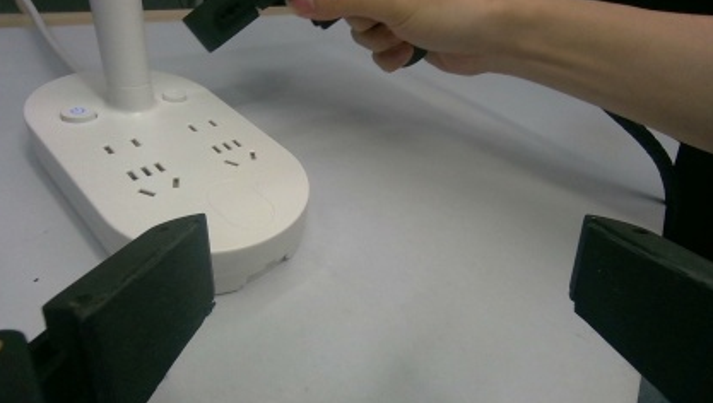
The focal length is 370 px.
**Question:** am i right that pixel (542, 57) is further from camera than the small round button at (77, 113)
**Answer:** Yes

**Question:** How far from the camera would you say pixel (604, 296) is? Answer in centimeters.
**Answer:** 7.8cm

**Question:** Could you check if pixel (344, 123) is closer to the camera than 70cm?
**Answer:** Yes

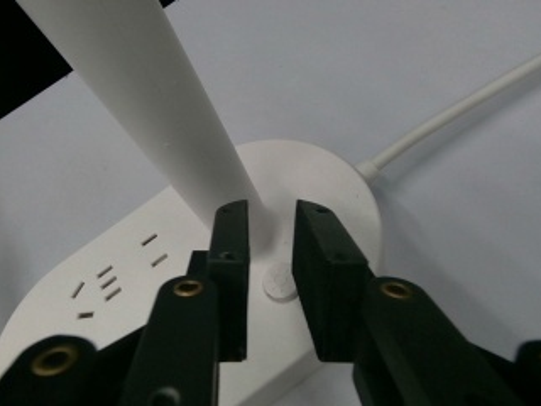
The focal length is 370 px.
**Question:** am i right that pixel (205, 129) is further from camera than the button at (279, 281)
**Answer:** No

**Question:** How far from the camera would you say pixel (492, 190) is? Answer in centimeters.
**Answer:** 16.8cm

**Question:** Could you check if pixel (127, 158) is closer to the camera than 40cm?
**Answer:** Yes

